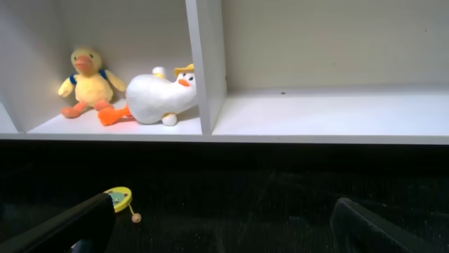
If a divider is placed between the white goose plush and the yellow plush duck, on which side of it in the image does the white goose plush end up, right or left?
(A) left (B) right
B
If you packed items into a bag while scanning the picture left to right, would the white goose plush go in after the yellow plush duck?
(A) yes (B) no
A
